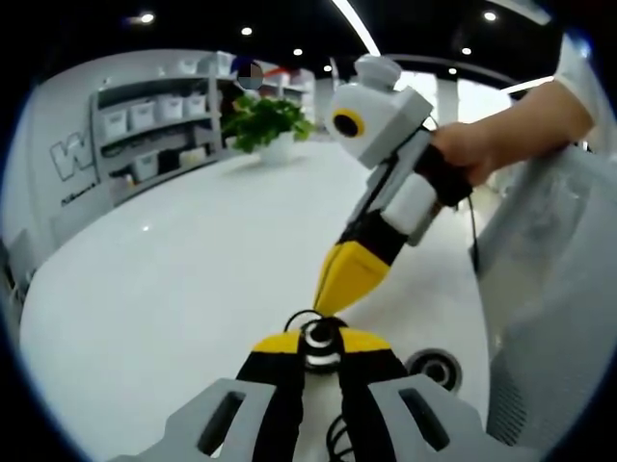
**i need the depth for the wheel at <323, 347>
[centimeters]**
~11.4 cm

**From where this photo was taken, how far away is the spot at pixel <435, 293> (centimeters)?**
~16.8 cm

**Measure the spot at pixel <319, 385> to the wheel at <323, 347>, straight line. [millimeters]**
~29 mm

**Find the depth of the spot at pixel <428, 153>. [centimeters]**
~10.5 cm

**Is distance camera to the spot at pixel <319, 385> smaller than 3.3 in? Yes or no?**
No

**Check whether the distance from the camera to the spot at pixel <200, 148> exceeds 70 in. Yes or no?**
Yes

